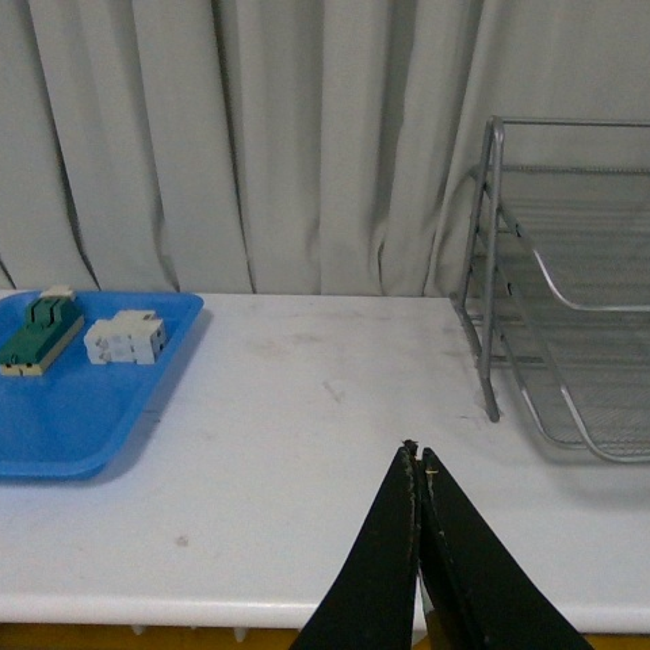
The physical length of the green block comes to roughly 118 mm.
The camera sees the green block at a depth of 595 mm.
